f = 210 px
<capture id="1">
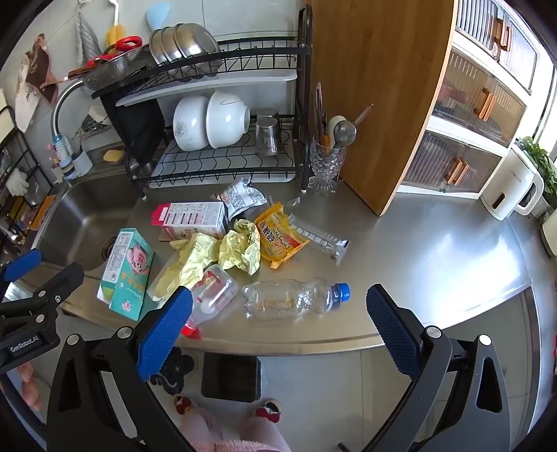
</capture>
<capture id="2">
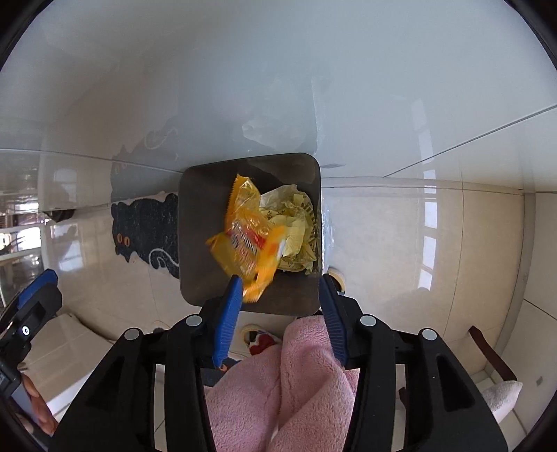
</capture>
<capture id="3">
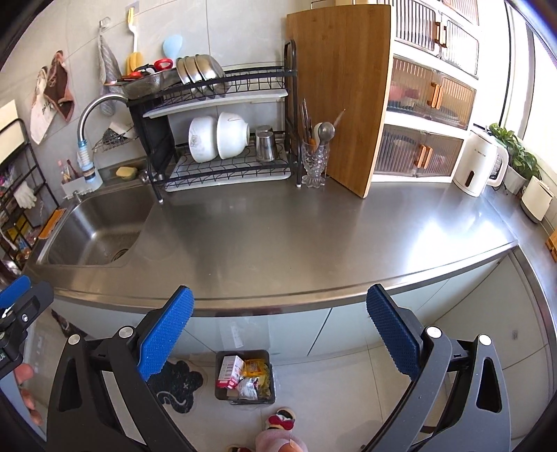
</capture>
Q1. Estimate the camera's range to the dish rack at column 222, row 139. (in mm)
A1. 552 mm.

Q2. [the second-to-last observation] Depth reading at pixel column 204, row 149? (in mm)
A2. 204 mm.

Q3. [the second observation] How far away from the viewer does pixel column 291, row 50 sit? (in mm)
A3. 64 mm.

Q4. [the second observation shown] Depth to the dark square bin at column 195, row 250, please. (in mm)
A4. 303 mm.

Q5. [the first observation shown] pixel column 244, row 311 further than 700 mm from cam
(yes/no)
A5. No.

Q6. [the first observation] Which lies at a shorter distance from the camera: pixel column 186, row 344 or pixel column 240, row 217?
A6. Pixel column 186, row 344.

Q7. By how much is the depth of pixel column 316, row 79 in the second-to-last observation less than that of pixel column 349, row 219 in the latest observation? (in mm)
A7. 402 mm.

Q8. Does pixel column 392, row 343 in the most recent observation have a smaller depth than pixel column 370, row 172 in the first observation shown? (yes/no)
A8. Yes.

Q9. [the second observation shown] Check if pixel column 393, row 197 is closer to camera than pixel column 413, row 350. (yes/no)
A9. No.

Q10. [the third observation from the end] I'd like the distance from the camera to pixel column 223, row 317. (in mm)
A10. 321 mm.

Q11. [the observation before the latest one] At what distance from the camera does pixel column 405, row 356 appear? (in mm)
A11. 63 mm.

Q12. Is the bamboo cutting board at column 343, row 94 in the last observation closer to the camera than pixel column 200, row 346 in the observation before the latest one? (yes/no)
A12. No.

